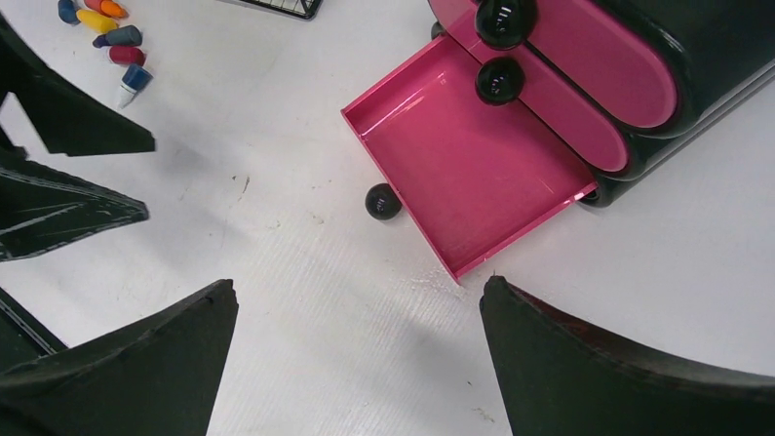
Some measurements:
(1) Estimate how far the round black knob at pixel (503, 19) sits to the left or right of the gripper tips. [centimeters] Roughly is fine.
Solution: right 7 centimeters
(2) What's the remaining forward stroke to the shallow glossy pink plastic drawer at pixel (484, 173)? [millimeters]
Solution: 181 millimeters
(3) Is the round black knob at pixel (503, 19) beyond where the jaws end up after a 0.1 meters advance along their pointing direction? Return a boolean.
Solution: true
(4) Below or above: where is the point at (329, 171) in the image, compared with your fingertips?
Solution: above
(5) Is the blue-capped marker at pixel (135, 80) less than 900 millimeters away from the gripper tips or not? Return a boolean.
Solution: true
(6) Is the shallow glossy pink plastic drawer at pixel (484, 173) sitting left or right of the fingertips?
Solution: right
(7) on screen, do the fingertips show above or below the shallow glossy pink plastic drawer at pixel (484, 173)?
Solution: below
